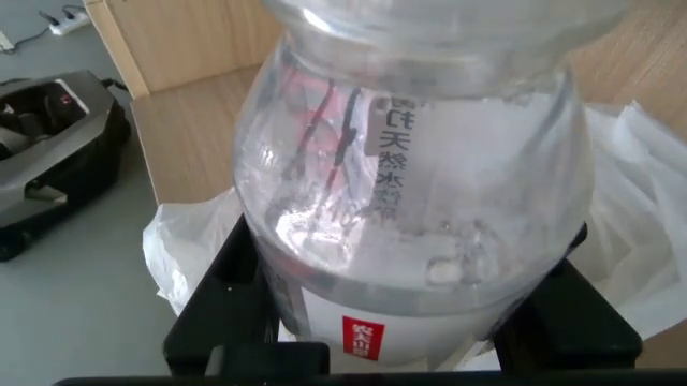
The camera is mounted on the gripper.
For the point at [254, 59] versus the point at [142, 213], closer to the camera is the point at [254, 59].
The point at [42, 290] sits 86 cm from the camera.
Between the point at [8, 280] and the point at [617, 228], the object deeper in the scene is the point at [8, 280].
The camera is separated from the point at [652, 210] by 28 cm.
